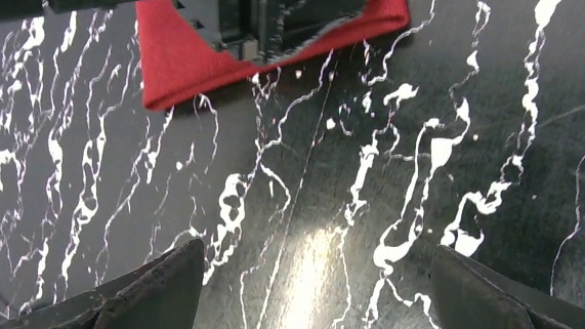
### What advance is still needed to bring the fingertips level with the red fabric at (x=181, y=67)? Roughly is fine.
The along-axis distance from the fingertips to the red fabric works out to 20 cm.

### Is the red fabric positioned to the left or right of the gripper in this frame?
With the gripper as reference, the red fabric sits to the left.

